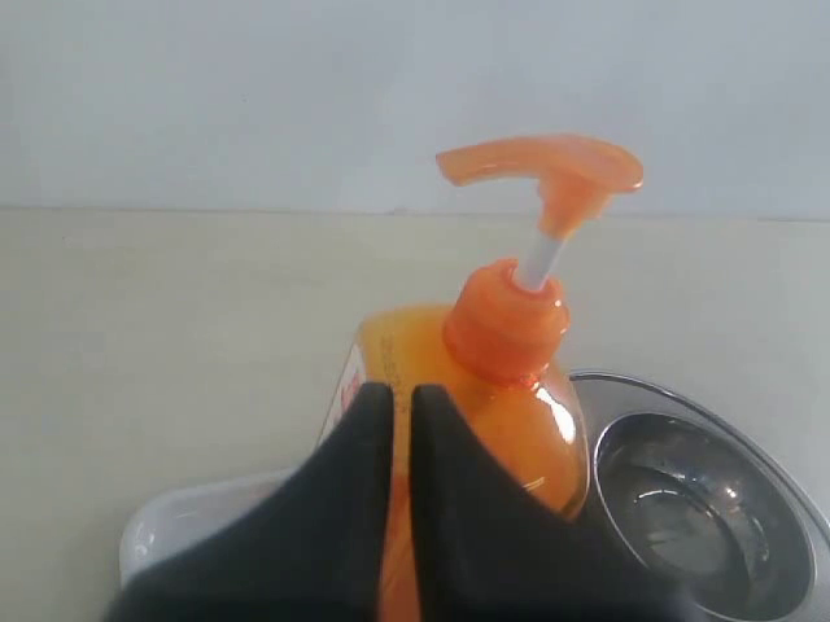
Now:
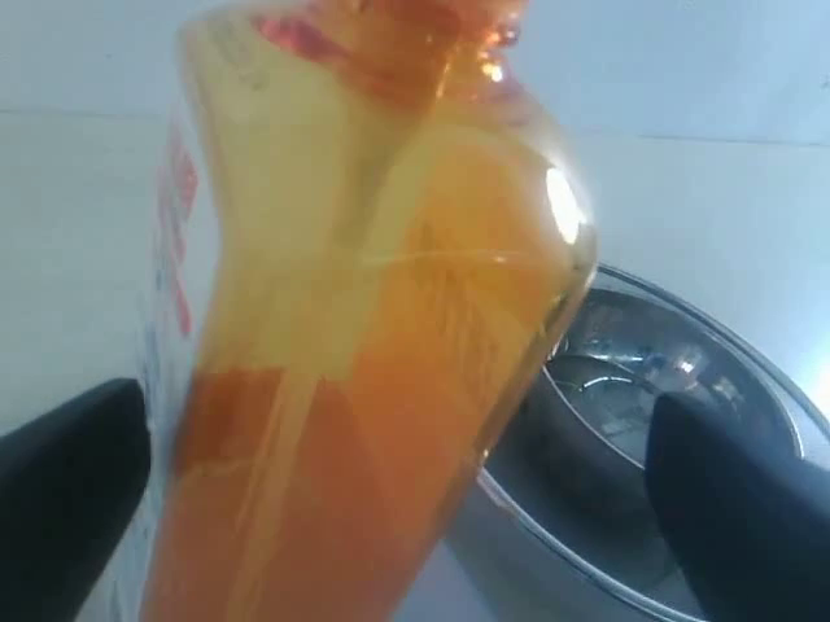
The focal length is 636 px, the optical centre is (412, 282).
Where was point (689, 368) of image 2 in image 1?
[734, 494]
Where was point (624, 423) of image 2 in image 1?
[668, 533]
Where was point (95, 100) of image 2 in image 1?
[272, 203]
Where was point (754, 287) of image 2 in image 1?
out of view
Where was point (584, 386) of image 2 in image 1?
[638, 497]
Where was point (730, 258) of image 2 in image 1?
[822, 367]
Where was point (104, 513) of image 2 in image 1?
on the gripper
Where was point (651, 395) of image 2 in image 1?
[698, 513]
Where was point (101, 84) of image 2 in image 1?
[279, 192]
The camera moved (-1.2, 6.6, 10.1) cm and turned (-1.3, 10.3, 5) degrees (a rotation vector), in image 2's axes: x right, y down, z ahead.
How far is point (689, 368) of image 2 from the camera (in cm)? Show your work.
Match in image 1: (734, 494)
Lens distortion: small
Corrected for the turn = (734, 494) rotated by (1.3, -10.3, -5) degrees = (614, 442)
Parallax in x = 614 − 689 = -75 px
Pixels from centre = 614 − 412 = 202 px
Depth = (focal length × move right − pixels from centre × move ahead) / parallax = (636 × (-1.2) − 202 × 10.1) / (-75) = (-763.2 − 2040.2) / (-75) = -2803.4 / (-75) = 37.4 cm
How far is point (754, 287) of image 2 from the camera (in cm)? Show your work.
Match in image 1: out of view, so can't triangulate
Depth ≈ 61.8 cm
